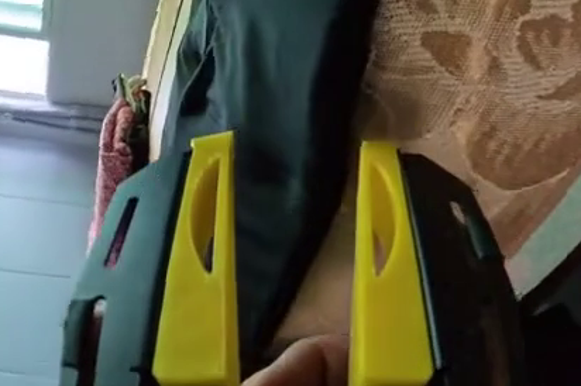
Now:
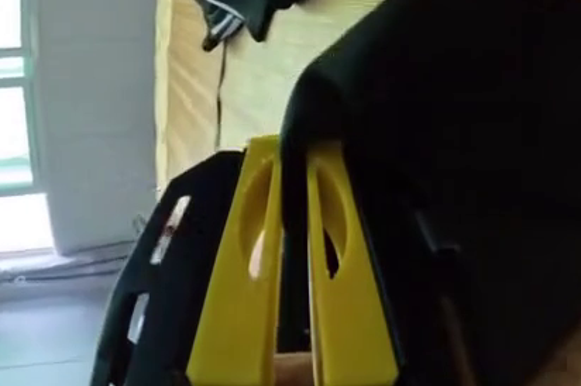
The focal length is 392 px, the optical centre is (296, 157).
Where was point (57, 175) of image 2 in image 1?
[63, 28]
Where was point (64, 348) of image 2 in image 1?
[32, 186]
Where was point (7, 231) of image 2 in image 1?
[6, 70]
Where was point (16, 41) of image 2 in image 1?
out of view
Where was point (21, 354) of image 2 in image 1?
out of view
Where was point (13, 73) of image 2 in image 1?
out of view
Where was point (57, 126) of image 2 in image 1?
out of view
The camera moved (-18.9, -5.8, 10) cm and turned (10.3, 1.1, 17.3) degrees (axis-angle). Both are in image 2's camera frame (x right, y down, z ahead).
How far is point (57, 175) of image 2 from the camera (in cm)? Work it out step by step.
Match in image 1: (63, 28)
Lens distortion: too large to triangulate
Depth ≈ 201.5 cm
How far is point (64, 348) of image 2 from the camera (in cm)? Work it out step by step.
Match in image 1: (32, 186)
Lens distortion: too large to triangulate
Depth ≈ 186.3 cm
